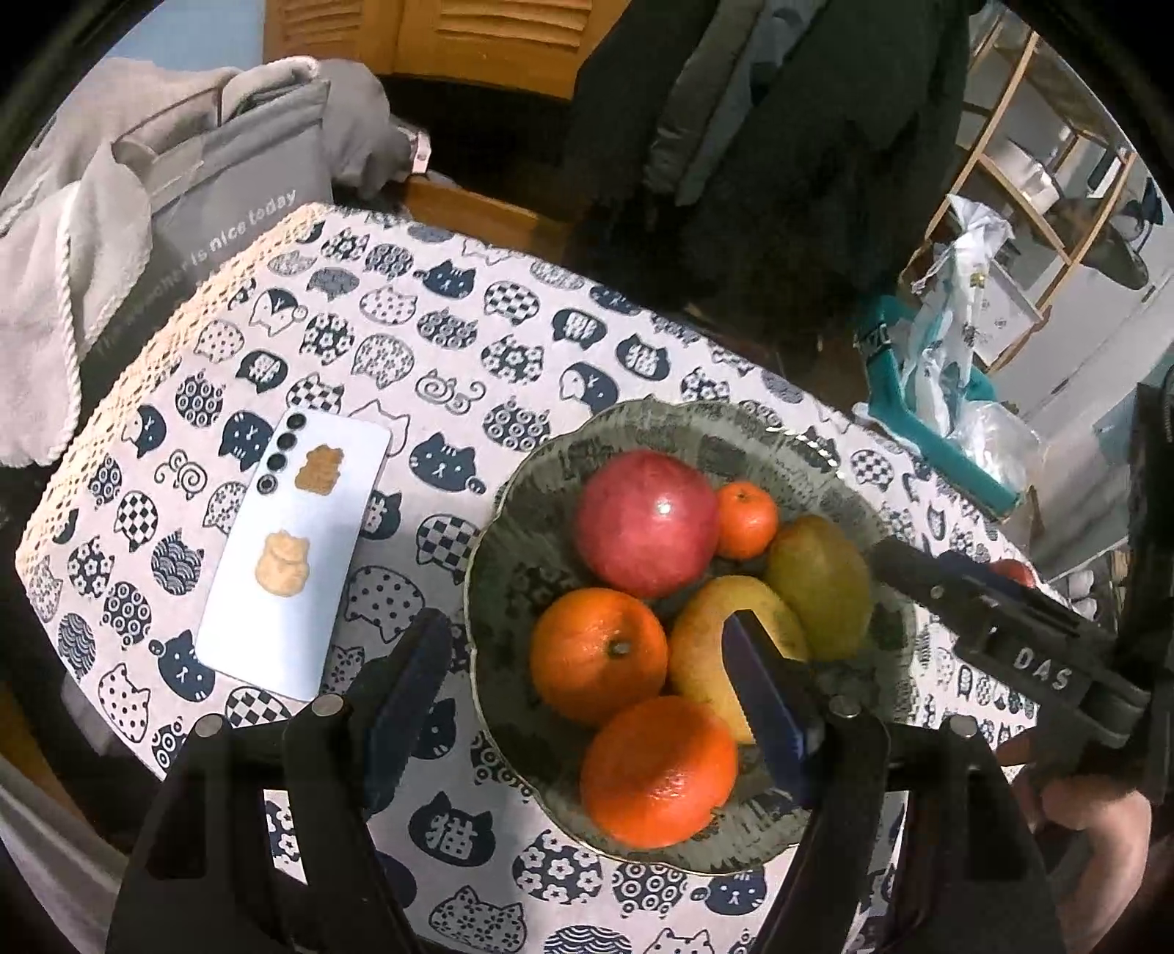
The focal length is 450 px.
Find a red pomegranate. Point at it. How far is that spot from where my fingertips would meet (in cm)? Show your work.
Where the fingertips would meet: pixel (582, 612), depth ≈ 13.1 cm
Red pomegranate: pixel (646, 523), depth ≈ 18.6 cm
Ahead = object depth - fingertip depth = 18.6 - 13.1 = 5.5 cm
Right of the fingertips ≈ 2.6 cm
Down from the fingertips ≈ -2.3 cm
Total distance = √(ahead² + right² + down²) = √(5.5² + 2.6² + (-2.3)²) = 6.5 cm
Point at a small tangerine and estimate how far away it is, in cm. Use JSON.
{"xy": [745, 519], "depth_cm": 23.2}
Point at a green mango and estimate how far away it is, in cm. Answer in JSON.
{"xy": [821, 583], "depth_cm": 19.9}
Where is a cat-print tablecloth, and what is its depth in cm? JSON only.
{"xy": [439, 352], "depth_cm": 27.4}
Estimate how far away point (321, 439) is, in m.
0.226
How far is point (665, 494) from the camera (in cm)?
18.9
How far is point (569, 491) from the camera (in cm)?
25.9
